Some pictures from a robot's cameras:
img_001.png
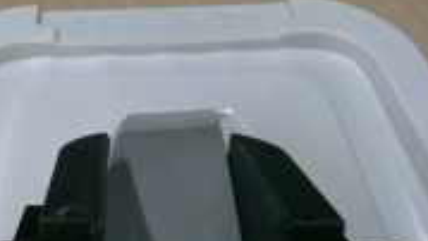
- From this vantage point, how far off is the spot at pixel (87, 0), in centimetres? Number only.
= 41.3
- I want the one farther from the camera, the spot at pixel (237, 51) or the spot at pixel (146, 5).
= spot at pixel (146, 5)
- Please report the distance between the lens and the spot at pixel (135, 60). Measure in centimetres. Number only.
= 17.7
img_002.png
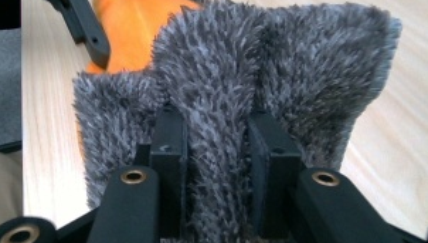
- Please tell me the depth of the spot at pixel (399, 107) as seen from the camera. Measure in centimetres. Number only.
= 25.7
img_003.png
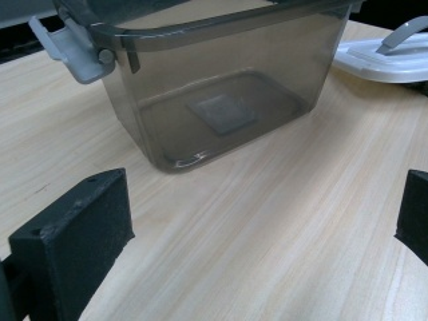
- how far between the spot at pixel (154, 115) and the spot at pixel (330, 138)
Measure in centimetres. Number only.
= 18.0
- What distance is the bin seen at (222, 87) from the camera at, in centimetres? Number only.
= 21.8
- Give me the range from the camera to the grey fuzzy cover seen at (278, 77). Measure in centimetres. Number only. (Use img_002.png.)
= 9.3
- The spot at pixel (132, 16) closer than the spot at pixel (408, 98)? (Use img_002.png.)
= yes
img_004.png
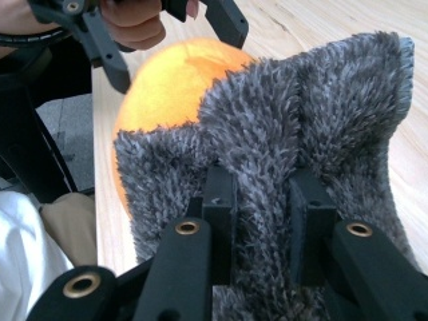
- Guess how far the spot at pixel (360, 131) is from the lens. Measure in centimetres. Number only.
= 9.5
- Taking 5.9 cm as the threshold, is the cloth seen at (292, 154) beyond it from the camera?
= yes
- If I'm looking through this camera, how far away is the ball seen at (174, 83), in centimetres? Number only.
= 14.1
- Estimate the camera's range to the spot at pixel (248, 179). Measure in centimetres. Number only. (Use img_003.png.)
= 25.1
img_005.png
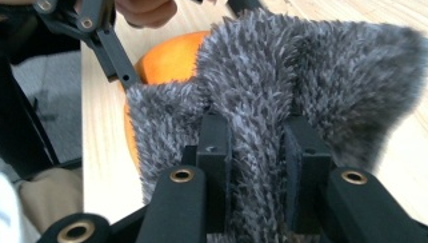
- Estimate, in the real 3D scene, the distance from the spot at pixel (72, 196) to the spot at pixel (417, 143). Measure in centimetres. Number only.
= 33.2
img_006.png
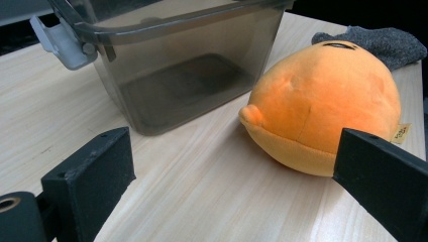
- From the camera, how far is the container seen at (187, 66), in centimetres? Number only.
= 21.0
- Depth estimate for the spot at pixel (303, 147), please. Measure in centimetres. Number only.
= 16.5
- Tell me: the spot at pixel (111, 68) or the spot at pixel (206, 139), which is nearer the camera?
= spot at pixel (111, 68)
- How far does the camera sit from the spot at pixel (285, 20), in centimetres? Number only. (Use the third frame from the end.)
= 39.6
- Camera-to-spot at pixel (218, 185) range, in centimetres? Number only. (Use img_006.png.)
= 20.8
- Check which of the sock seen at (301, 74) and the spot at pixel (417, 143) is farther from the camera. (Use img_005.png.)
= spot at pixel (417, 143)
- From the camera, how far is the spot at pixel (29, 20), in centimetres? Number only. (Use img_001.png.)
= 18.0
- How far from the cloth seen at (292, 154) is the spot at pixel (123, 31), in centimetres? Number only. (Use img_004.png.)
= 18.1
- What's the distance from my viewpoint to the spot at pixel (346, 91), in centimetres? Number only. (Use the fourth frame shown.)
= 8.9
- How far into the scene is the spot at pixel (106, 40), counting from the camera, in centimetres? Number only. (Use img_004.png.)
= 15.7
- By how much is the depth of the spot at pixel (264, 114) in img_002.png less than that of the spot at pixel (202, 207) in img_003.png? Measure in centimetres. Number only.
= 14.1
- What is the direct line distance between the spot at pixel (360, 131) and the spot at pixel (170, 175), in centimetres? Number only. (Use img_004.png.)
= 6.5
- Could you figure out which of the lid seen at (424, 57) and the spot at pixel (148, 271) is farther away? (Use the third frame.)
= lid seen at (424, 57)
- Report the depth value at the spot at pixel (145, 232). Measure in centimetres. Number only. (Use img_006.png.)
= 17.6
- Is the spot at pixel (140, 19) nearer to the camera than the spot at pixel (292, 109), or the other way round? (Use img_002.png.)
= spot at pixel (292, 109)
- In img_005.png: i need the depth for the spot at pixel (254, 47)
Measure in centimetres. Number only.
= 8.2
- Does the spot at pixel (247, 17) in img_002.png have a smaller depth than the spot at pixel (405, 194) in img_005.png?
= yes
